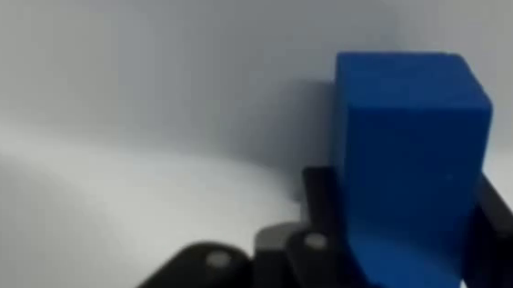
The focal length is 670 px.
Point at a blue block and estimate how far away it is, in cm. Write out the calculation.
Position in the image: (415, 159)
Opposite edges: (339, 185), (476, 191)
Apparent span = √((476 − 339)² + (191 − 185)²) = 137 px
Actual span ≈ 2.9 cm
Depth = focal length × actual span / apparent span = 670 × 2.9 / 137 = 14.2 cm
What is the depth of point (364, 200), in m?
0.148
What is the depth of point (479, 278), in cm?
14.4
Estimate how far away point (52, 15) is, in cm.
17.2
